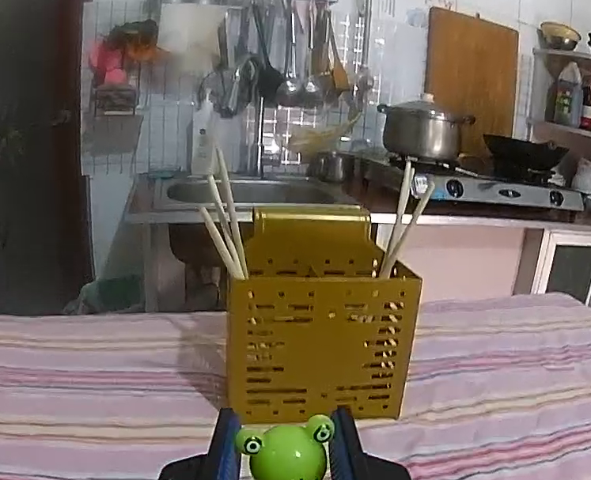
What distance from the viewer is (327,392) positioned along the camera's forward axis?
39.2 centimetres

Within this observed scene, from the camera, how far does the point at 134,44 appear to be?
139.0cm

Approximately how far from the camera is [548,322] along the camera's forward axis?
1.988 ft

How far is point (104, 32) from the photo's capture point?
1.426m

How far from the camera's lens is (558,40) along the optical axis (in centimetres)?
176.2

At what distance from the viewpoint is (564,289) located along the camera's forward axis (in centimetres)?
149.7

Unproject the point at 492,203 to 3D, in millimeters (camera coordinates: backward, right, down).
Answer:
(-1433, 609, -125)

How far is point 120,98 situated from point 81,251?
0.591 m

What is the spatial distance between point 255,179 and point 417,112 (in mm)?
541

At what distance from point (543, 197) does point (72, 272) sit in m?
1.642

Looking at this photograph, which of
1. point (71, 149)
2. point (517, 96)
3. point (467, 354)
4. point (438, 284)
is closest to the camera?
point (467, 354)

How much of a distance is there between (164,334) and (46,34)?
137.7cm

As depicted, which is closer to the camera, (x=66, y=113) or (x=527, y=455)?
(x=527, y=455)

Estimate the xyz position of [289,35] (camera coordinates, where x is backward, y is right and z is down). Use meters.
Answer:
(-1.529, -0.015, -0.682)

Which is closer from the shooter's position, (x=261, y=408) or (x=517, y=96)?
(x=261, y=408)

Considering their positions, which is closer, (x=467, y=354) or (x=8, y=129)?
(x=467, y=354)

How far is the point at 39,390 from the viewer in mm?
391

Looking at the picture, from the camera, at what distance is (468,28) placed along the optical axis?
173.7 centimetres

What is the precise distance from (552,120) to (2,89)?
213.4cm

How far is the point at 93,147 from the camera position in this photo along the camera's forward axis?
1.534 meters

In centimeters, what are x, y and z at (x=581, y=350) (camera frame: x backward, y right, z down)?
(-53.6, 36.7, 13.0)

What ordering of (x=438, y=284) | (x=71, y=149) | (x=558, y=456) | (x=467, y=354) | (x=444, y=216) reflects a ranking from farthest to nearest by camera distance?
(x=71, y=149) > (x=438, y=284) > (x=444, y=216) > (x=467, y=354) > (x=558, y=456)

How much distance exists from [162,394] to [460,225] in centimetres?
105.9
